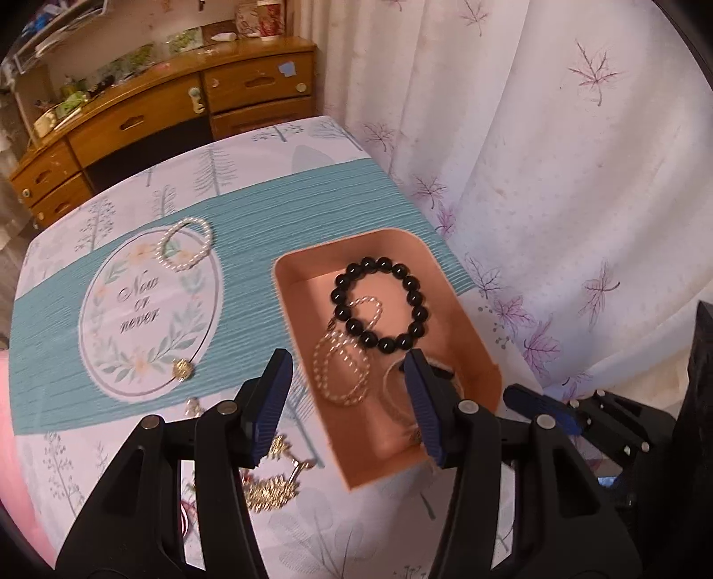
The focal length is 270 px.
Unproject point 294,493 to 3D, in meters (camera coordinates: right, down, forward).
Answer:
(-0.041, 0.161, 0.156)

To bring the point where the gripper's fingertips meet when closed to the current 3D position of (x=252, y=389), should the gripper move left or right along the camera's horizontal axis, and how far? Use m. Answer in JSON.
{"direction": "left", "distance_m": 0.034}

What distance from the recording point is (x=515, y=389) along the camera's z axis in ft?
0.45

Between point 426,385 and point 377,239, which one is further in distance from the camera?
point 377,239

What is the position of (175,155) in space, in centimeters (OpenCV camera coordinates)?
(-57.0, -40.9, 69.5)

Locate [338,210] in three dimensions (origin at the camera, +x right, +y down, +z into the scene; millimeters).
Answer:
(-13, -79, 304)

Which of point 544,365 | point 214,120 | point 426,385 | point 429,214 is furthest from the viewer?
point 214,120

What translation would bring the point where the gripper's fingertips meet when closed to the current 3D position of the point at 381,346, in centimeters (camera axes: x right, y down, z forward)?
(2.5, 1.8, 8.2)

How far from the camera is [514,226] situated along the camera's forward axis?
0.31 m

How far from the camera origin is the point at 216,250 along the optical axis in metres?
0.26

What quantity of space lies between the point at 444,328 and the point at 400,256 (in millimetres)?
78

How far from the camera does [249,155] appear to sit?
13.88 inches

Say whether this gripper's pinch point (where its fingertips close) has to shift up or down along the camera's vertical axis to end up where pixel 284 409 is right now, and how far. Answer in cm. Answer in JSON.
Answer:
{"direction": "down", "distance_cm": 6.6}

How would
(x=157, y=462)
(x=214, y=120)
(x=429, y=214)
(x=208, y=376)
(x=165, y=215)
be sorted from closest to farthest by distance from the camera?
(x=157, y=462)
(x=208, y=376)
(x=165, y=215)
(x=429, y=214)
(x=214, y=120)

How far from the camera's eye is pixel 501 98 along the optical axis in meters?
0.23

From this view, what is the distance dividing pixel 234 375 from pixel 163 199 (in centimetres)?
26.5

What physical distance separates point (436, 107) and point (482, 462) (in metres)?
0.47

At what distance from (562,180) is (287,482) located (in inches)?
15.41

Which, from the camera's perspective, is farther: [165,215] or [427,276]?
[165,215]

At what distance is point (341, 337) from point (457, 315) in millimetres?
96

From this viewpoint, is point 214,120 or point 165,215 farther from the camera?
point 214,120

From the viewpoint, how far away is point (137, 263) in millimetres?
245

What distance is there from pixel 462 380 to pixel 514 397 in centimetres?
6.7

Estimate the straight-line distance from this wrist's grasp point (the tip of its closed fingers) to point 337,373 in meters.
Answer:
0.09

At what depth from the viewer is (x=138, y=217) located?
0.923 feet

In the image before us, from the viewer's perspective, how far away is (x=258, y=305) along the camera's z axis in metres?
0.24

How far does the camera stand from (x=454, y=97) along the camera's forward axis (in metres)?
0.34
